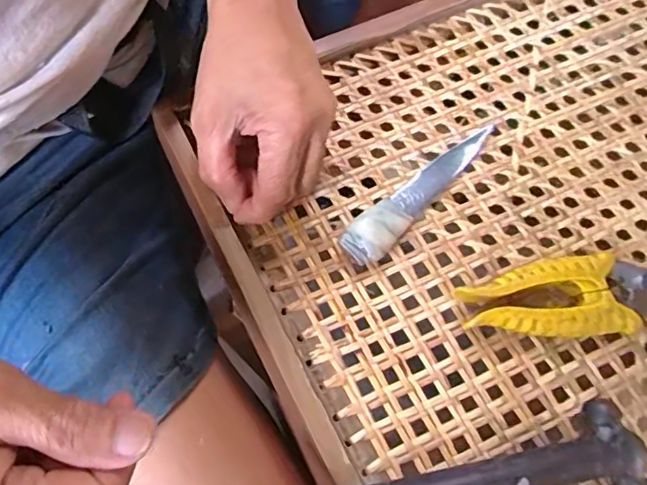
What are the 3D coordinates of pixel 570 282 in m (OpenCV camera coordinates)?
(0.140, 0.024, 0.358)

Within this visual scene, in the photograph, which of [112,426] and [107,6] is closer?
[112,426]

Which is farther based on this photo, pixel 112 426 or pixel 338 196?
pixel 338 196

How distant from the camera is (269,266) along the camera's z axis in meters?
0.335

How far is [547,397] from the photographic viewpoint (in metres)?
0.344

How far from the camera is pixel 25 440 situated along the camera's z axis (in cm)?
17.1

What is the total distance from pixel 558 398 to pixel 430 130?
0.185 metres

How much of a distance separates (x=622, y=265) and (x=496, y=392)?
11.5 centimetres

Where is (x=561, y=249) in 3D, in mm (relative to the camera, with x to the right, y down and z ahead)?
(144, 5, 380)

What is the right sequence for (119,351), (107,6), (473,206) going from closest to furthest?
(107,6)
(119,351)
(473,206)

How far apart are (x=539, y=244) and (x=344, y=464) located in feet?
0.615

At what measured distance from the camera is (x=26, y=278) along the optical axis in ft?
1.006

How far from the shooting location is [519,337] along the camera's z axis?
1.153 ft

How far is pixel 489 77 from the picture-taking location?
0.419 meters

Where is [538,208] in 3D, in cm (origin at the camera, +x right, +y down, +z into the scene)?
(13.3, -2.2, 38.8)

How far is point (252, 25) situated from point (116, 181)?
14.6 cm

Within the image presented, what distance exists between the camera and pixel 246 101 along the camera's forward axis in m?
0.287

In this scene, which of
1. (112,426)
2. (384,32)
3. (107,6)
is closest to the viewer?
(112,426)

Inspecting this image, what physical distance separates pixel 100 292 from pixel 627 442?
30.2 centimetres

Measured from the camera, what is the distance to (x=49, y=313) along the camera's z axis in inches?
11.93

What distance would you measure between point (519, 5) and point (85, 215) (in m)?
0.358

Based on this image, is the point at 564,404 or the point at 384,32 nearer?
the point at 564,404

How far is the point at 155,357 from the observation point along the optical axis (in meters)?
0.322
